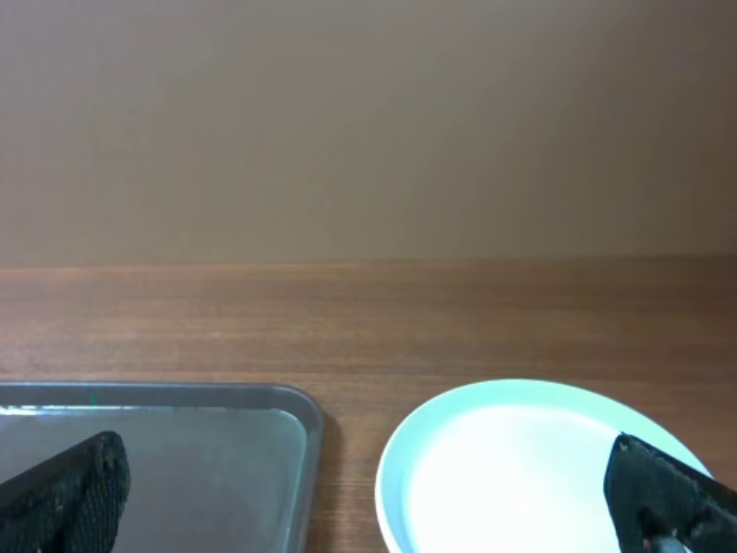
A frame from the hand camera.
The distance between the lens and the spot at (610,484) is 9.4 cm.
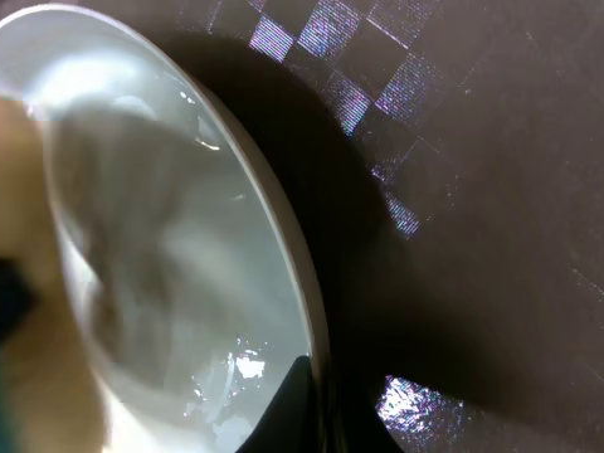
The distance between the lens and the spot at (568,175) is 7.3 cm.
